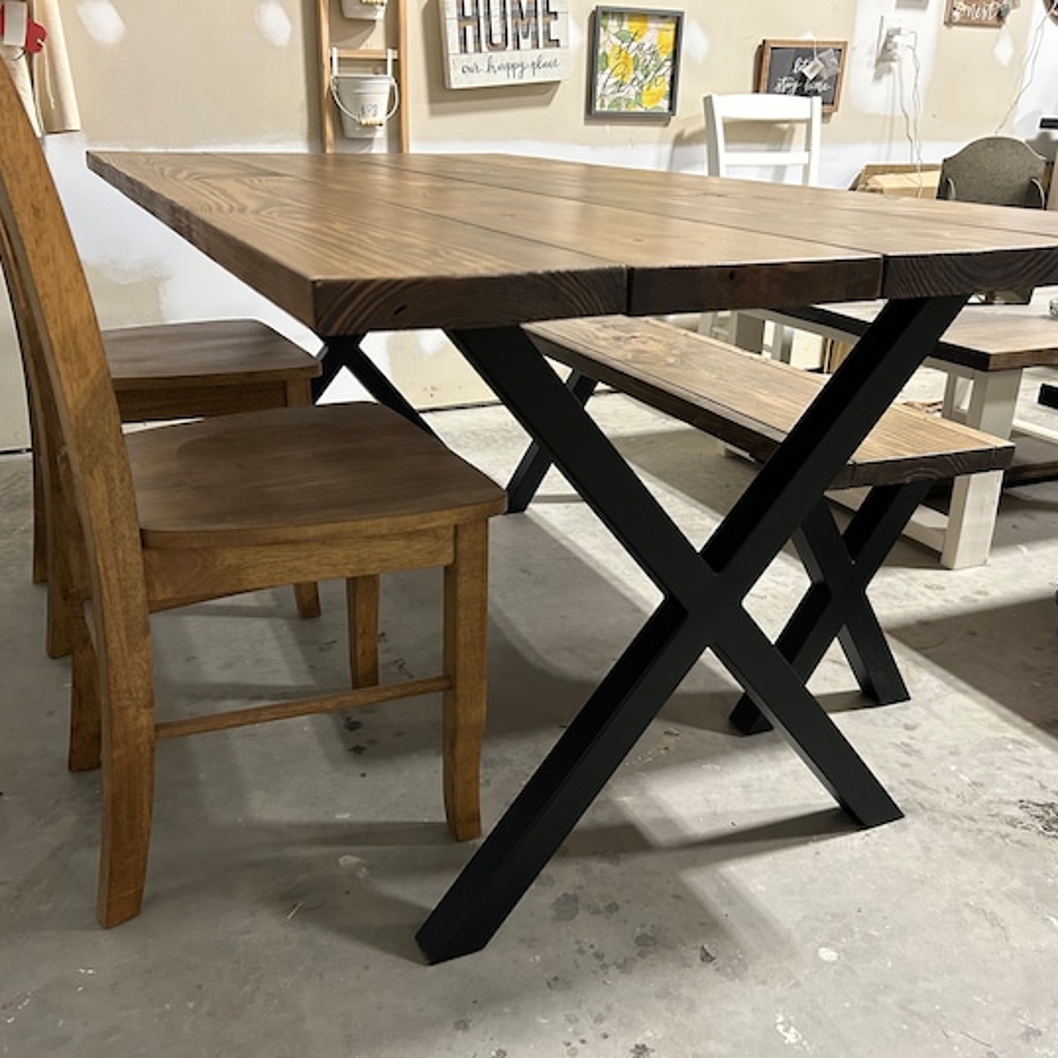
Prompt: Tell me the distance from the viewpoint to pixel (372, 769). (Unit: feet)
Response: 6.7 feet

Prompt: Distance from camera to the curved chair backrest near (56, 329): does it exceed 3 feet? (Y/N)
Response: Y

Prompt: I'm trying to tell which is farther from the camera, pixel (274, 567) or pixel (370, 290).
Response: Pixel (274, 567)

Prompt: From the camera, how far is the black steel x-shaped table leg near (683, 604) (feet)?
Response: 5.4 feet

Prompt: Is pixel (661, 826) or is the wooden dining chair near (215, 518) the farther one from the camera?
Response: Pixel (661, 826)

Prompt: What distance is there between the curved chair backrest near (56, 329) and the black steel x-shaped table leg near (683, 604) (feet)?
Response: 2.3 feet

